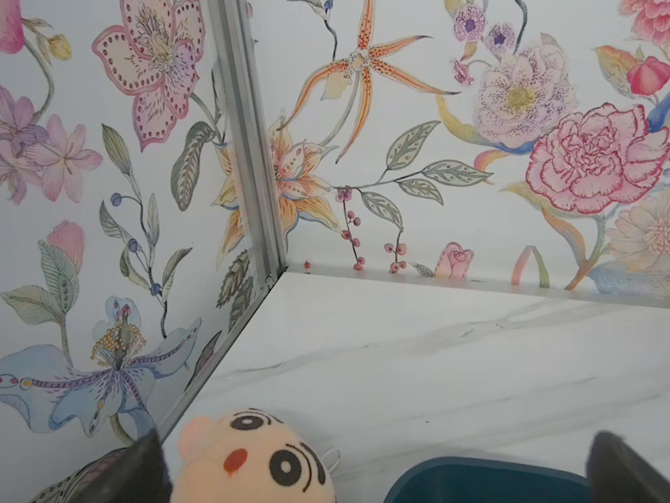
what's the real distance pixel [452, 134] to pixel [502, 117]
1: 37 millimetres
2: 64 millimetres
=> 2: 64 millimetres
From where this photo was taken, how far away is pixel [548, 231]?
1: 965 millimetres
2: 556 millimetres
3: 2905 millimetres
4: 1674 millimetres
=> 2: 556 millimetres
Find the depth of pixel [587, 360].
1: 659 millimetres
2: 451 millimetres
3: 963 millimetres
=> 2: 451 millimetres
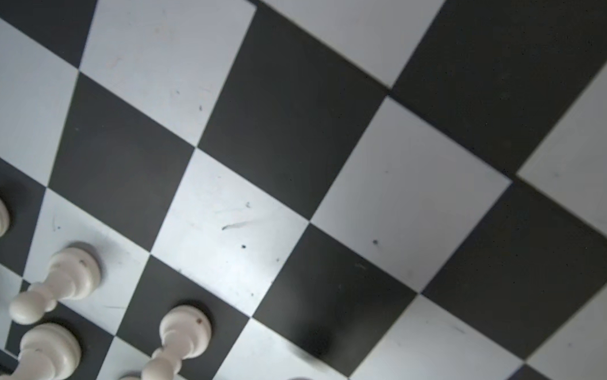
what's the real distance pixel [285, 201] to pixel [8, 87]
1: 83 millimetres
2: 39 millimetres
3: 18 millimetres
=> 1: 83 millimetres
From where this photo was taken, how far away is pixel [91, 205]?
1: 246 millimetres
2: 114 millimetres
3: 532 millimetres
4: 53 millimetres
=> 2: 114 millimetres
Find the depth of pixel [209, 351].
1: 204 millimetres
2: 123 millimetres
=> 2: 123 millimetres
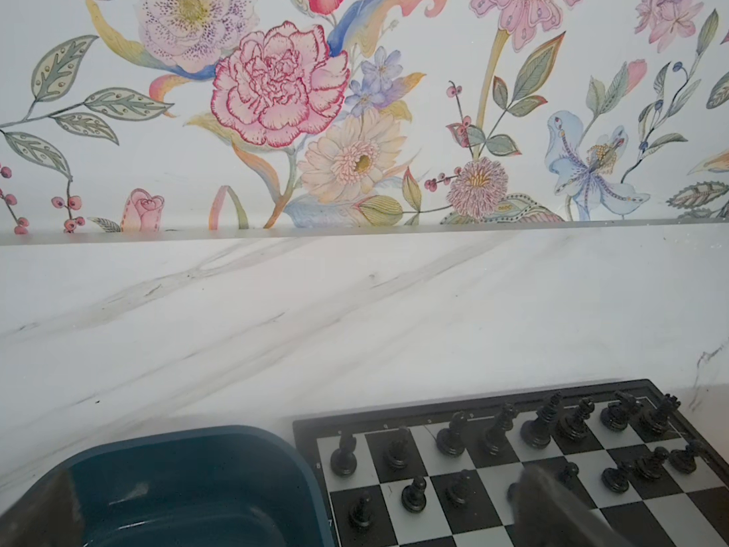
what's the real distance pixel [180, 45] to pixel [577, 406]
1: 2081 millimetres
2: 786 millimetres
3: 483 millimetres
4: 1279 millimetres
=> 3: 483 millimetres
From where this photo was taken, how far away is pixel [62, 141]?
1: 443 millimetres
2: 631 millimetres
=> 1: 443 millimetres
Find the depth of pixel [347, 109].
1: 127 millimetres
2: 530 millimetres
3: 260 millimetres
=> 2: 530 millimetres
